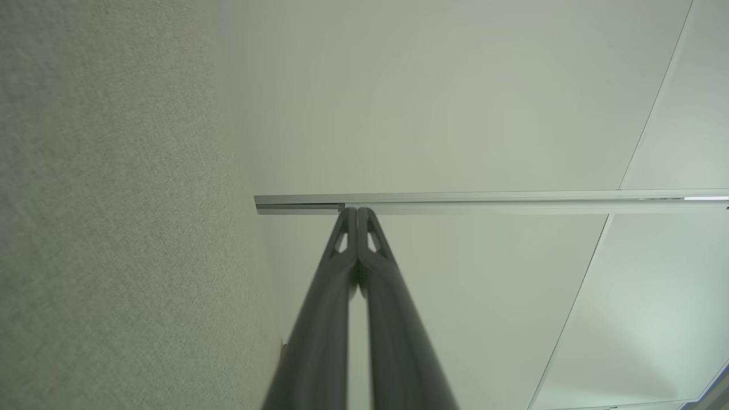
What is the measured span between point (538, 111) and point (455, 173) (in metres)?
0.235

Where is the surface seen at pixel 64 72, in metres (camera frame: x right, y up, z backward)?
(-0.159, 0.067, -0.140)

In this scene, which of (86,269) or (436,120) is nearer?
(86,269)

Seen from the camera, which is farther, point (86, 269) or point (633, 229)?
point (633, 229)

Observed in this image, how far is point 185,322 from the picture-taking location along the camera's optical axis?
0.753 feet

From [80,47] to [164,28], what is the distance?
0.086 metres

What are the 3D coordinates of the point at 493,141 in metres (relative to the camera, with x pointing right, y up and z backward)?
(0.321, 0.136, -0.677)

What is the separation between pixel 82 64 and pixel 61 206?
0.081 meters

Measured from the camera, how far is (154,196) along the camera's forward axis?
202mm

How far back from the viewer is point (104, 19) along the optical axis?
0.537ft

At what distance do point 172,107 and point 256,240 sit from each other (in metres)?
0.213

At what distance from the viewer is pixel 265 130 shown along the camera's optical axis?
2.215 ft

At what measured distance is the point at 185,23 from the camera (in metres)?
0.246

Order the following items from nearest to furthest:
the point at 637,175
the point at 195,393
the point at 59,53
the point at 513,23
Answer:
1. the point at 59,53
2. the point at 195,393
3. the point at 513,23
4. the point at 637,175

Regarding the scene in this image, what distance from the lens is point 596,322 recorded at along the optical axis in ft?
2.823

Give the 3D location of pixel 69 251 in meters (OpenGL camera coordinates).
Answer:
(-0.156, -0.029, -0.142)

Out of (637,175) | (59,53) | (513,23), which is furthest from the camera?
(637,175)

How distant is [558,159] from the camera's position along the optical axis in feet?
2.207

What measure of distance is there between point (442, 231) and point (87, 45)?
75.7 centimetres

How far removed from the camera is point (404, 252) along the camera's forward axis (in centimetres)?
81.7

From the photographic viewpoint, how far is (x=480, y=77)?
619 mm

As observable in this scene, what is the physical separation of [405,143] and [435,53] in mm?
205

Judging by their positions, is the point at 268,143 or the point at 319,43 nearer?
the point at 319,43
